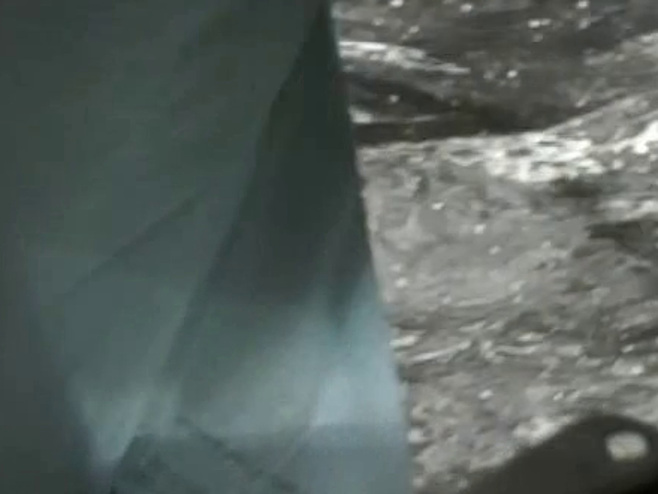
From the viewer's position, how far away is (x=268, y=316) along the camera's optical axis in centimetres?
29.3

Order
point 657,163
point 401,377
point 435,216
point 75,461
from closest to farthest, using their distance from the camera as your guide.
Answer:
point 657,163, point 435,216, point 401,377, point 75,461

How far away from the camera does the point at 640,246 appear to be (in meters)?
0.257

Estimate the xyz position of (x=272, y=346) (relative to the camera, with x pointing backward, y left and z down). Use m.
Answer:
(-0.297, 0.014, 0.026)

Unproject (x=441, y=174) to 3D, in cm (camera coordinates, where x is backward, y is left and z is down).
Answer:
(-26.0, -2.7, -1.7)

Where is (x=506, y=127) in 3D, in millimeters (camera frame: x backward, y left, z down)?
(-250, -40, -27)

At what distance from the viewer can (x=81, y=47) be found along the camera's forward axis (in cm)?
26.4

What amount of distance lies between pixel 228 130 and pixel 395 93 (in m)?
0.041

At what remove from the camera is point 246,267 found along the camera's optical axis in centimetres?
28.6

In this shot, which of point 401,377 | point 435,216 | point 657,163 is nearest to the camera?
point 657,163

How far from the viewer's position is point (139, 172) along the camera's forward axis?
0.278 m

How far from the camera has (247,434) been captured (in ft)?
1.032

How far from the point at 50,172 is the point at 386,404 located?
0.102 metres

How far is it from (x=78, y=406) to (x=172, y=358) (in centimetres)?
3.4

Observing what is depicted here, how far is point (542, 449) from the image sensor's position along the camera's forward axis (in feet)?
0.385

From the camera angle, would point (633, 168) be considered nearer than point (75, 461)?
Yes

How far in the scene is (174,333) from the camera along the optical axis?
0.302 metres

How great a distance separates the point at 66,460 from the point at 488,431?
120mm

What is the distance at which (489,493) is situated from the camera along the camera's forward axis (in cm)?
11.0

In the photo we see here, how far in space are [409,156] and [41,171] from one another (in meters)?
0.089

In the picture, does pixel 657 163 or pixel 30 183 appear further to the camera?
pixel 30 183

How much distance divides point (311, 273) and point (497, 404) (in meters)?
0.061
